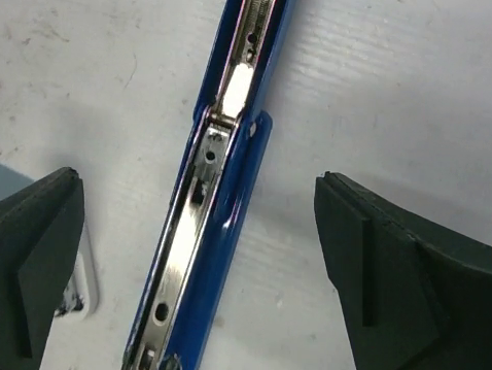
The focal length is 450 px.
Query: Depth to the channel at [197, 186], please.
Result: about 0.184 m
